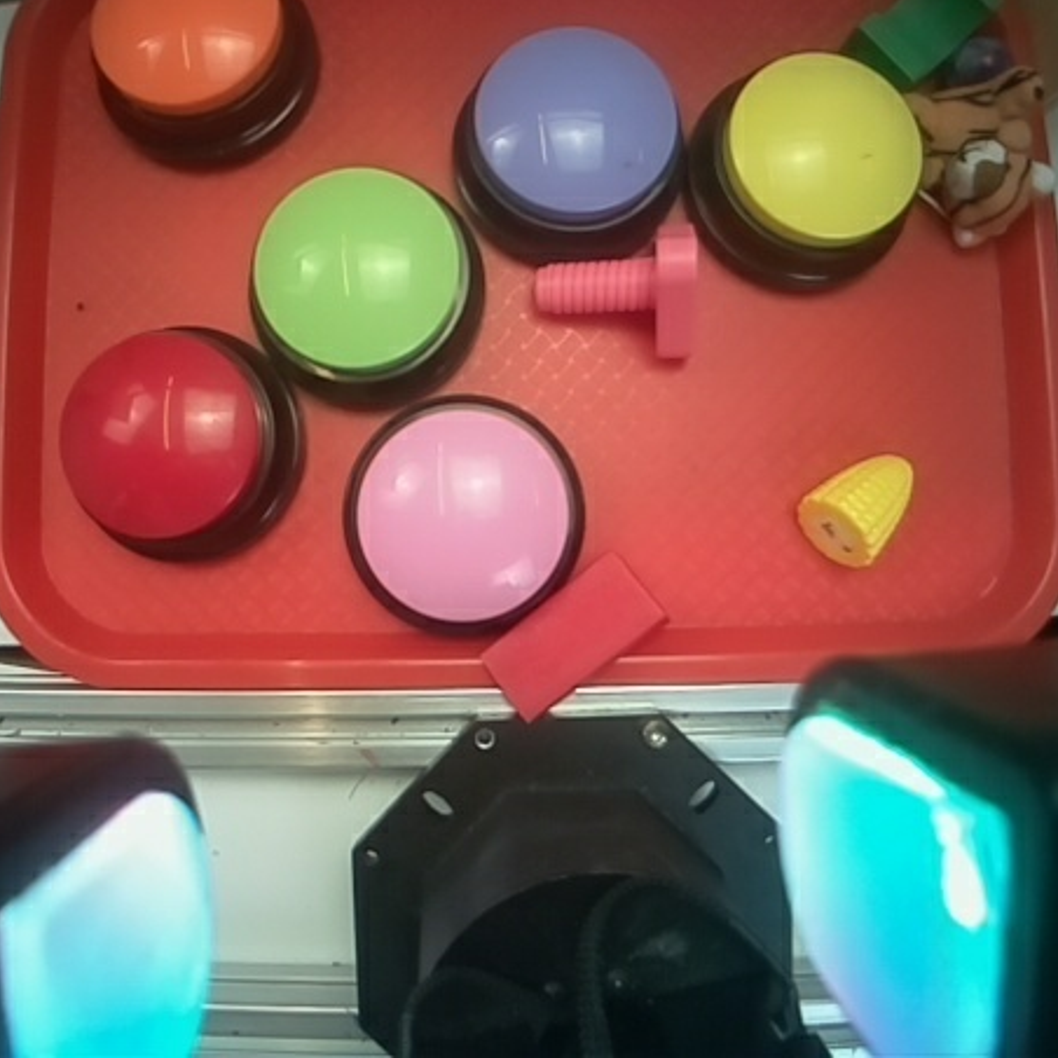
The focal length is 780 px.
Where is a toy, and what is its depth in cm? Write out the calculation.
Position in the image: (860, 513)
Endpoints: (817, 550), (906, 461)
Apparent size = √((906 - 817)² + (550 - 461)²) = 126 px
Real size ≈ 4.6 cm
Depth = focal length · real size / apparent size = 780 · 4.6 / 126 = 28.5 cm
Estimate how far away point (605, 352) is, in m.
0.294
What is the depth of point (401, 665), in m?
0.279
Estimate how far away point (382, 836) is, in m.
0.272
